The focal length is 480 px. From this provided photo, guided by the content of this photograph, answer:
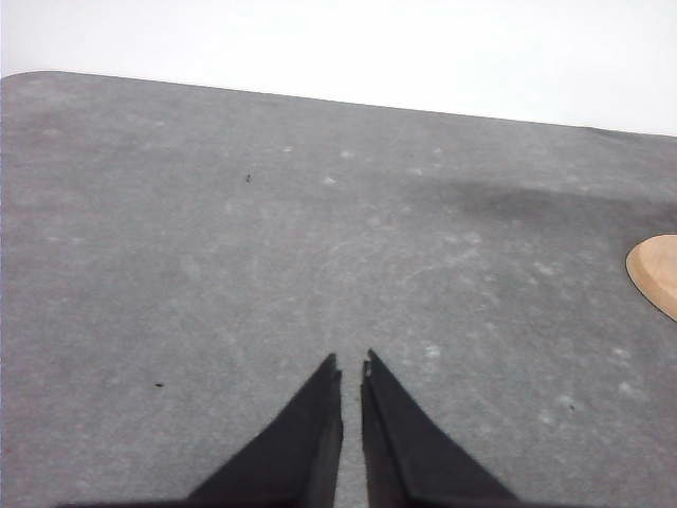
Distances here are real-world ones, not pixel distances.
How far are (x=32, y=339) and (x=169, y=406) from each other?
0.303ft

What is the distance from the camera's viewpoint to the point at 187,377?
0.831 ft

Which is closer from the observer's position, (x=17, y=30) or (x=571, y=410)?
(x=571, y=410)

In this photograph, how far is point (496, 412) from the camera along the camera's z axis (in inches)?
10.16

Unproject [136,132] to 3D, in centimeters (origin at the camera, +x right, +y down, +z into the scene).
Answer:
(-22.9, -12.8, 51.3)

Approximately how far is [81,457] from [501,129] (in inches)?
24.61

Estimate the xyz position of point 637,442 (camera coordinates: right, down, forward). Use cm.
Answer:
(14.9, 9.9, 25.2)

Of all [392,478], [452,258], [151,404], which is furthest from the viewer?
[452,258]

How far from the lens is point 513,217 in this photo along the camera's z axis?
45.2 centimetres

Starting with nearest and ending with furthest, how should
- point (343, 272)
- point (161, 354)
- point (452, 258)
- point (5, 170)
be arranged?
point (161, 354), point (343, 272), point (452, 258), point (5, 170)

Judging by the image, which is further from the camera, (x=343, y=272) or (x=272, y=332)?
(x=343, y=272)

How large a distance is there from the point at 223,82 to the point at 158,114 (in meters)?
0.141

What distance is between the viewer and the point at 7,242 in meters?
0.330

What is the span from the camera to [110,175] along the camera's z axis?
428mm

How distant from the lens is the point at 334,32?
645 millimetres

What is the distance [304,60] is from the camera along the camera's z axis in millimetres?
663

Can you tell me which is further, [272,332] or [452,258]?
[452,258]

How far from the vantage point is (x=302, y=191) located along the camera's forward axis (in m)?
0.447

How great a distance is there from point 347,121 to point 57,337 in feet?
1.483

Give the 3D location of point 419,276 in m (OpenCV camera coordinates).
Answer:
(0.050, 0.017, 0.355)

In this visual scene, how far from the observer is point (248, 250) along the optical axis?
357 millimetres

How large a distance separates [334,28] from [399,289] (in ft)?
1.468

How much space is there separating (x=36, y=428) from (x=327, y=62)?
1.883 feet
